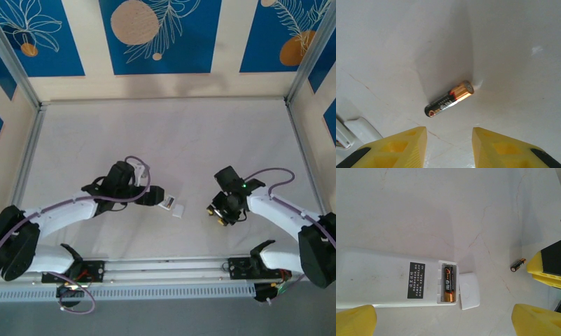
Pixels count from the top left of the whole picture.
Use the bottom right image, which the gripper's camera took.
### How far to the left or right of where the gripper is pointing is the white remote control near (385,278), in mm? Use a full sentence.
The left-right offset of the white remote control near (385,278) with respect to the end effector is 54mm left.

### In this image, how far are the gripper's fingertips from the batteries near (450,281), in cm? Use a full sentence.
The straight-line distance between the gripper tips and the batteries near (450,281) is 8.7cm.

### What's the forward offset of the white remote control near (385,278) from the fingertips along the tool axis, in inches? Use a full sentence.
The approach depth from the fingertips to the white remote control near (385,278) is about 1.8in.

